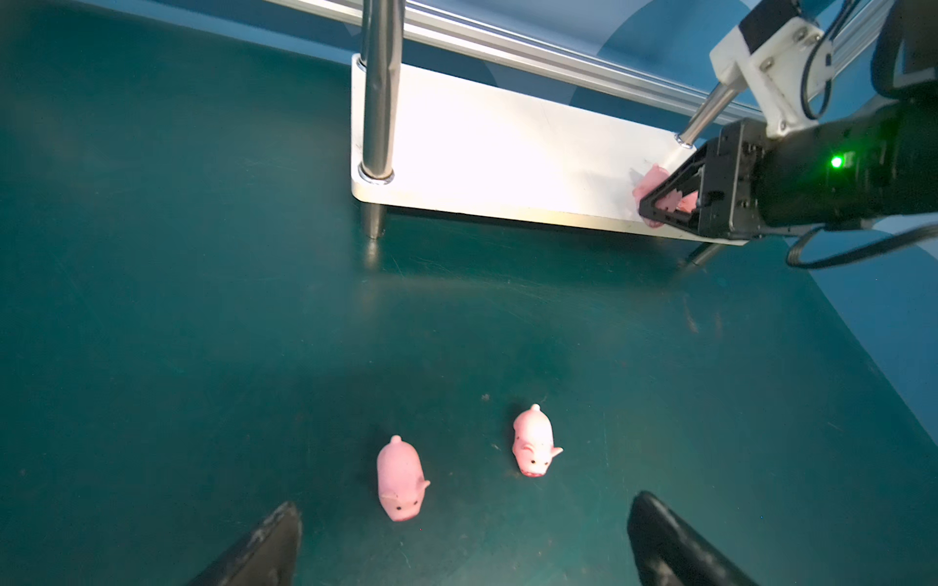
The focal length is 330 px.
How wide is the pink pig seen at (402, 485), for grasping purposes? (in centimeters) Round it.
Around 3 centimeters
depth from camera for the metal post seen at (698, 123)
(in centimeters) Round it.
Around 45 centimeters
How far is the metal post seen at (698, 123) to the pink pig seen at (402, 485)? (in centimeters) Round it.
Around 56 centimeters
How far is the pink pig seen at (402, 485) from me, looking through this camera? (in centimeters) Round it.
Around 21 centimeters
